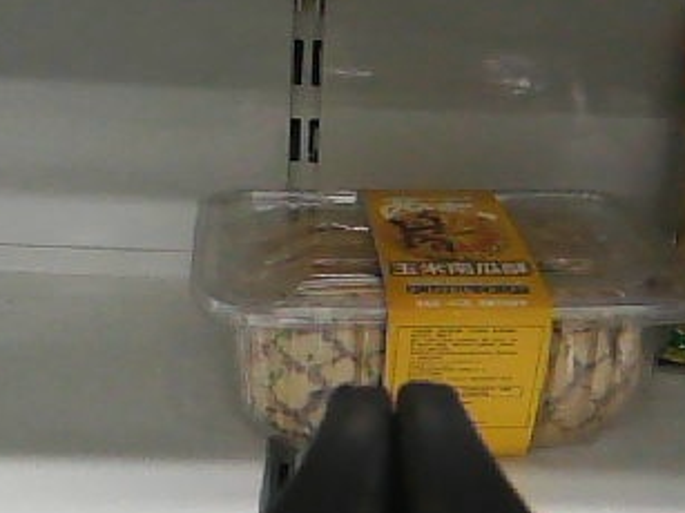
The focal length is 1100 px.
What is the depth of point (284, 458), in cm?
52.8
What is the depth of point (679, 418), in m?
0.568
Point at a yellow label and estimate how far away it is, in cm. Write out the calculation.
Position in the image: (469, 297)
Edge pixels: (388, 329), (552, 310)
Size in pixels = √((552 - 388)² + (329 - 310)²) = 165 px
Real size ≈ 7.1 cm
Distance = focal length × real size / size in pixels = 1100 × 7.1 / 165 = 47.3 cm
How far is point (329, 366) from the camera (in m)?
0.491
